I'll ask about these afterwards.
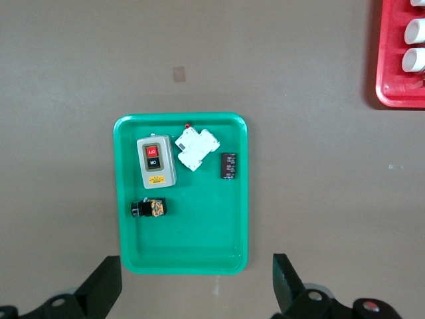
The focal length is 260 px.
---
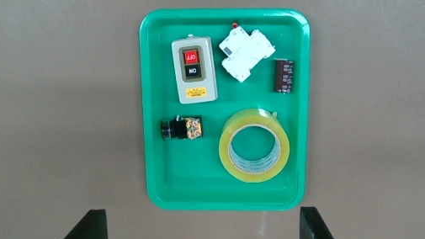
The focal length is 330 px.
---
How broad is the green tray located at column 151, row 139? That'd be about 26.5 cm.
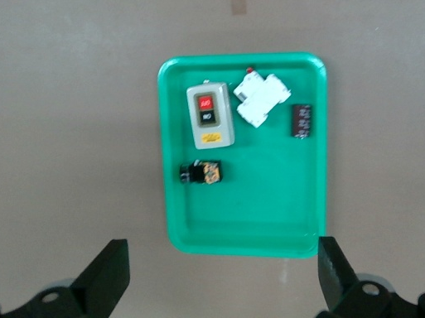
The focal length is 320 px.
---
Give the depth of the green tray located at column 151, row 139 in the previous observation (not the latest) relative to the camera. The depth is 53.0 cm.
